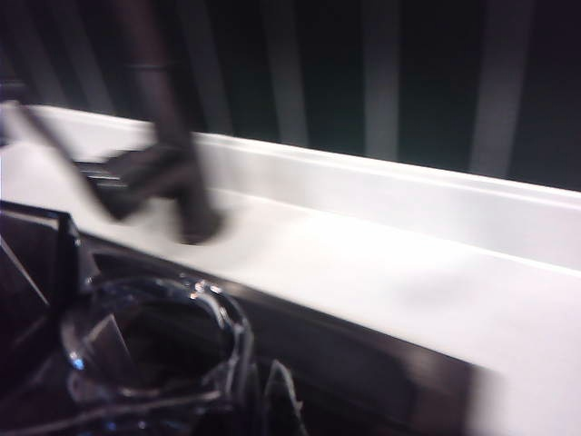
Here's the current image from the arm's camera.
[request] Out of the point at column 566, row 157 and the point at column 236, row 265, which one is the farther away?
[reply] Of the two, the point at column 566, row 157 and the point at column 236, row 265, the farther is the point at column 236, row 265.
[request] Out of the point at column 482, row 179 and the point at column 67, row 93, which one is the farther away?
[reply] Of the two, the point at column 482, row 179 and the point at column 67, row 93, the farther is the point at column 67, row 93.
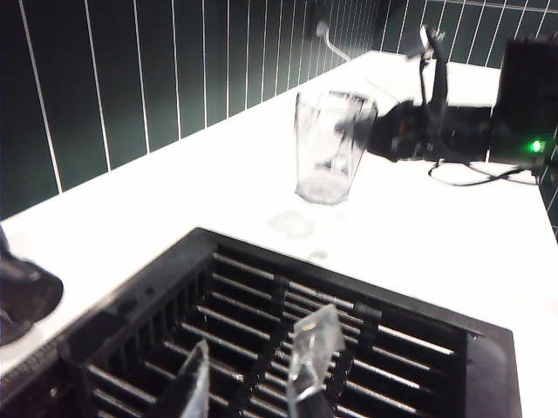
[request] Out of the point at column 96, row 257 and the point at column 22, row 266, which one is the farther away?
[reply] Of the two, the point at column 96, row 257 and the point at column 22, row 266, the farther is the point at column 96, row 257.
[request] Out of the point at column 393, row 269 and the point at column 424, row 347, which one is the farther away?
[reply] Of the two, the point at column 393, row 269 and the point at column 424, row 347, the farther is the point at column 393, row 269.
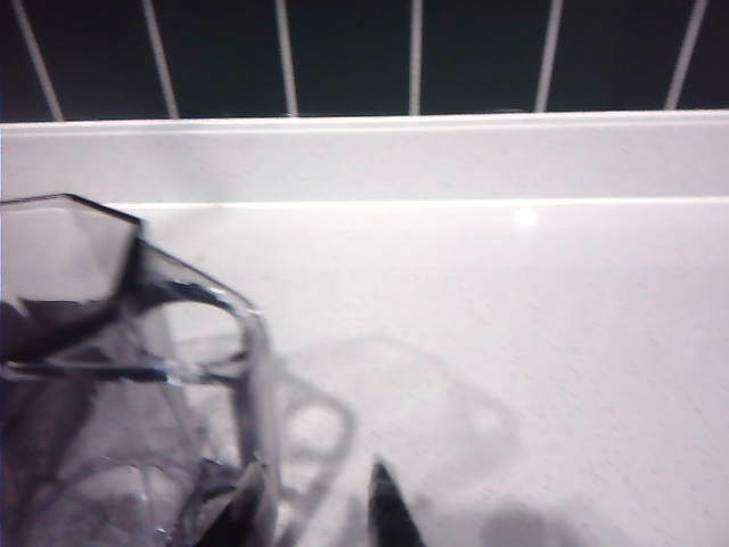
[request] Out of the point at column 581, row 70 and the point at column 485, row 504, which one is the farther away?
[reply] Of the two, the point at column 581, row 70 and the point at column 485, row 504, the farther is the point at column 581, row 70.
